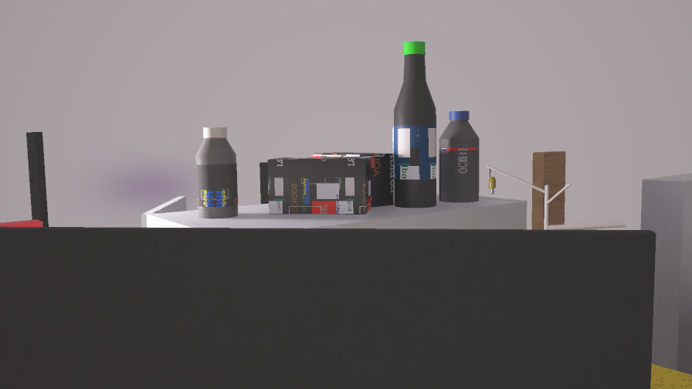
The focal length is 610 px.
**Question:** How much deeper does the spot at (490,185) sit in the image than the bottle near (415,134)?
**Answer:** About 57 centimetres

**Question:** What's the depth of the box near (320,185) in this frame?
**Answer:** About 79 centimetres

**Question:** How far into the scene is the spot at (222,302), counting from the camera?
**Answer:** About 42 centimetres

**Question:** Which of the two, the spot at (210,332) or the spot at (507,218), is further from the camera?
**Answer:** The spot at (507,218)

**Question:** From this vantage point, how far off is the spot at (20,386)?
**Answer:** About 44 centimetres

